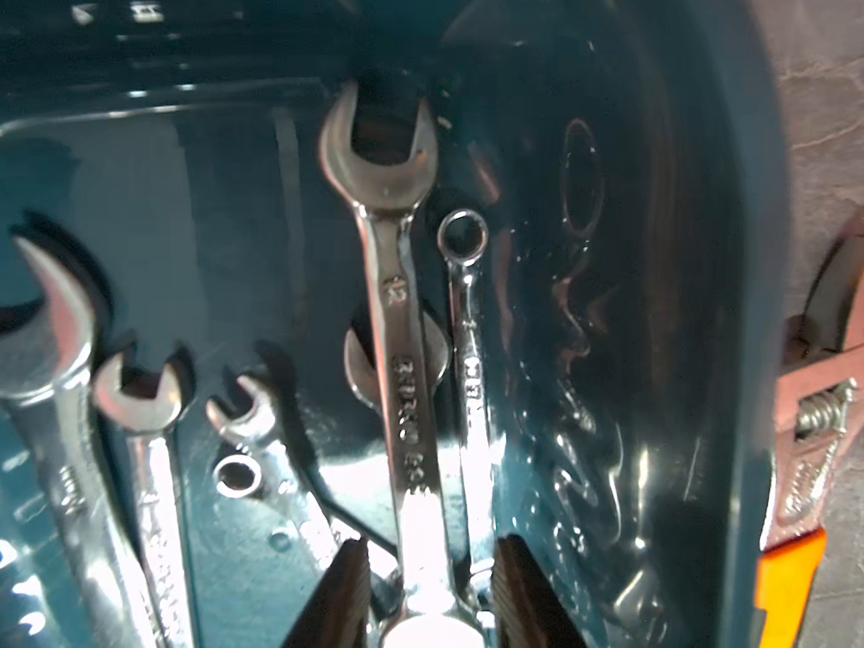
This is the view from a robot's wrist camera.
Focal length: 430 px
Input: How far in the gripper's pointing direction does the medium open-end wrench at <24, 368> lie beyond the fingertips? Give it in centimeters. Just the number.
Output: 2
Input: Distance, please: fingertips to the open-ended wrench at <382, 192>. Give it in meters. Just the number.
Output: 0.08
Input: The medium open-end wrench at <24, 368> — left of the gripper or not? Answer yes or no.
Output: Yes
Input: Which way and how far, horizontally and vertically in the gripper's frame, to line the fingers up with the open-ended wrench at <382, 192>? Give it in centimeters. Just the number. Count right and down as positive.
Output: [-1, -7]
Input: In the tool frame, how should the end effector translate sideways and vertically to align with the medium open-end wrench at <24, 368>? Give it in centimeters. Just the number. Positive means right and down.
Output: [-9, -3]
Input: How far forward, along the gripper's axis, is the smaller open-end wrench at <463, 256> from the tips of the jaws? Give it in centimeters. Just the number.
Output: 4
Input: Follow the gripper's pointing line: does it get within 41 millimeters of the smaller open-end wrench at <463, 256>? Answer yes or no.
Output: No
